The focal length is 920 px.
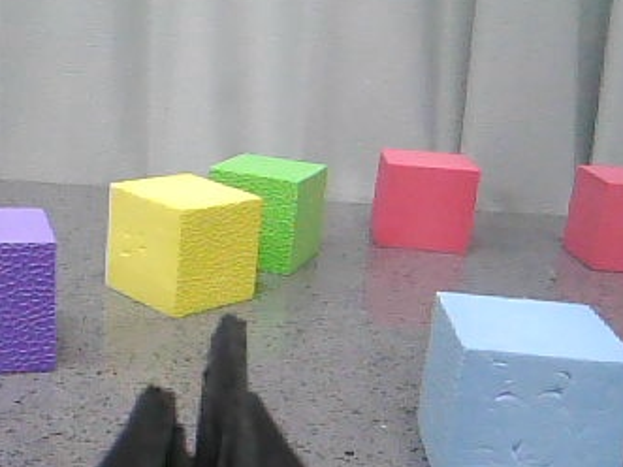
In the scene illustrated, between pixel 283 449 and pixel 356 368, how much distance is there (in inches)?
13.46

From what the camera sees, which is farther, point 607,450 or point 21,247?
point 21,247

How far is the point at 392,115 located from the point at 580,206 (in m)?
0.172

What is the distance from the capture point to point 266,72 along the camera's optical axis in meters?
0.749

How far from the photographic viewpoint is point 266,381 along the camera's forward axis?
1.367 feet

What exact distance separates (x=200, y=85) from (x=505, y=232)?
26.6 cm

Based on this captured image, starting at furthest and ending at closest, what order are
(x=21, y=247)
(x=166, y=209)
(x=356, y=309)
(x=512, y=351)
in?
1. (x=356, y=309)
2. (x=166, y=209)
3. (x=21, y=247)
4. (x=512, y=351)

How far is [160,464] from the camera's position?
99 millimetres

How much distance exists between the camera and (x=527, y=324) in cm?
35.3

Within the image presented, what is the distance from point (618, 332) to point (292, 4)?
1.180ft

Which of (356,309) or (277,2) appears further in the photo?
(277,2)

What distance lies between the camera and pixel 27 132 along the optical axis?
73.7 centimetres

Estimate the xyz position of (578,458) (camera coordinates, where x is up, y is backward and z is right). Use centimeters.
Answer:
(-7.9, -33.6, 9.2)

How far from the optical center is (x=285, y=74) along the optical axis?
75.0 centimetres

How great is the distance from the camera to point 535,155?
30.87 inches

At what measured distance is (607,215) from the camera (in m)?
0.640

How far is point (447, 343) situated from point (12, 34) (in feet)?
1.657

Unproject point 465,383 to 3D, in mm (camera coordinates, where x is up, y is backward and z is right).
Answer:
(-52, -328, 53)

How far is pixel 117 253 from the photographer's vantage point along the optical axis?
1.658 feet

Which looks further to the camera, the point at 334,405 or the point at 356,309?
the point at 356,309

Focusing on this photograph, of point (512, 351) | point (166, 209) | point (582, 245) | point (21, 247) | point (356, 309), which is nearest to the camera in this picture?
point (512, 351)

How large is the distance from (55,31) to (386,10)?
0.263 m

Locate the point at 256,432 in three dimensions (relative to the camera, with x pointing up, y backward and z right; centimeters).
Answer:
(-2.3, -10.5, -0.6)
